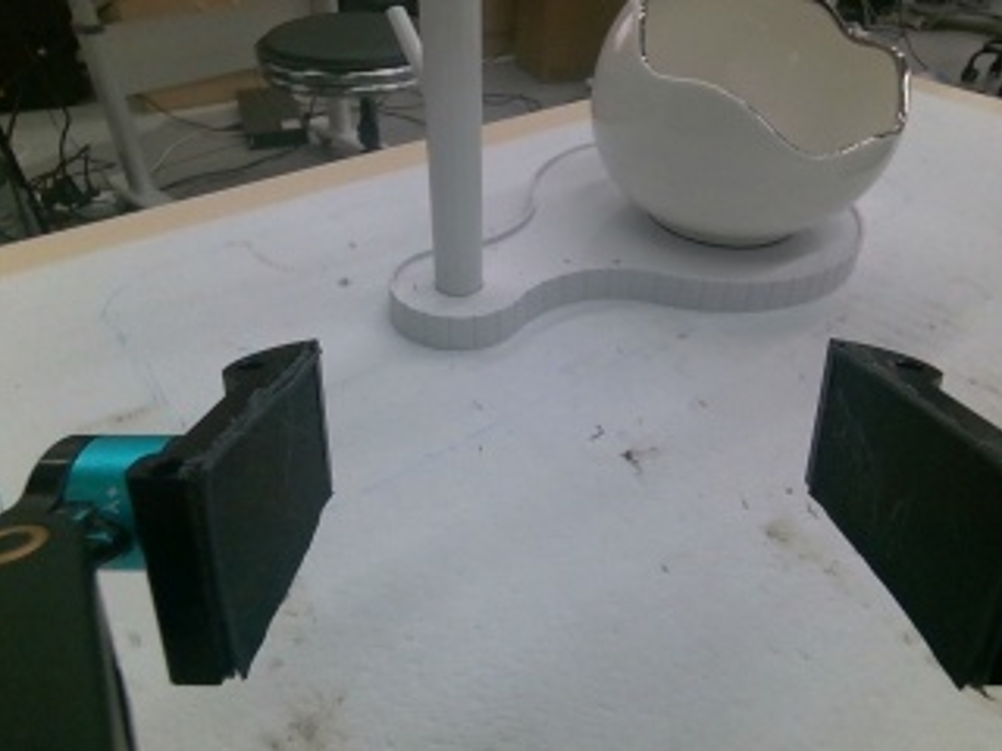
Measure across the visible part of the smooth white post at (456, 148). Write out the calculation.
True span: about 1.8 cm
Endpoints: (430, 148), (480, 148)
Apparent span = 480 - 430 = 50 px
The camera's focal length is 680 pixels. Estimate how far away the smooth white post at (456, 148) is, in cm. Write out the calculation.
Distance = focal length * true span / apparent span = 680 * 1.8 / 50 = 24.5 cm
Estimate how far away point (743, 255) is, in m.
0.312
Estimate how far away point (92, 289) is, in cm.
30.0
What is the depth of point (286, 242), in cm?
33.8
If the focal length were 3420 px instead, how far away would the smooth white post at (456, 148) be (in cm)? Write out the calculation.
Distance = focal length * true span / apparent span = 3420 * 1.8 / 50 = 123.1 cm
